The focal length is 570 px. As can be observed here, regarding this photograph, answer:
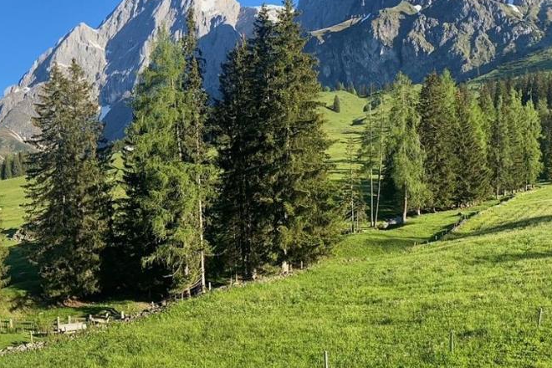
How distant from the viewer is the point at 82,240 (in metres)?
52.1

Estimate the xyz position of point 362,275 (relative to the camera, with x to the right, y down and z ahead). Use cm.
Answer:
(601, 633, 3875)

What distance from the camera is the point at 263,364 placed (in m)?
23.8

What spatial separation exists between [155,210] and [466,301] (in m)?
25.0

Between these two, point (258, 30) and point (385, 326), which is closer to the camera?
point (385, 326)

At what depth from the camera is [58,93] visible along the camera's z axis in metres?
56.2

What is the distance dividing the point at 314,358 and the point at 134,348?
1111cm

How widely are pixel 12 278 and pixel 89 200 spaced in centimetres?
1593

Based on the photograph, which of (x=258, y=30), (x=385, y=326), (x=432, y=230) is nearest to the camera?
(x=385, y=326)

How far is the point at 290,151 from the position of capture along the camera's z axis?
43.9 m

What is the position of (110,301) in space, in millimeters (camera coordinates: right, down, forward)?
(-14940, 10722, 52490)

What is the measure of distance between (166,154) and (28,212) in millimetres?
20957

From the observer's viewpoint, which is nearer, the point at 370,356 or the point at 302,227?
the point at 370,356

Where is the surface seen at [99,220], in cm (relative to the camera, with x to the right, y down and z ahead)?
(-1615, 338, 5332)

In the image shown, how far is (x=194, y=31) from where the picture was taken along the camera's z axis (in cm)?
4882

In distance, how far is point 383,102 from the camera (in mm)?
78229

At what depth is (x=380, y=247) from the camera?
55233 millimetres

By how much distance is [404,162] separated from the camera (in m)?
68.7

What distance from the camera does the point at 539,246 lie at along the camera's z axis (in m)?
38.9

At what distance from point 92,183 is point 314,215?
71.9 feet

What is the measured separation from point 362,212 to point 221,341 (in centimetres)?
5151

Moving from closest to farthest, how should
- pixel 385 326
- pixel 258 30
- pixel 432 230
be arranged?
pixel 385 326 → pixel 258 30 → pixel 432 230

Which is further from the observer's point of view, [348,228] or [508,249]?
[348,228]
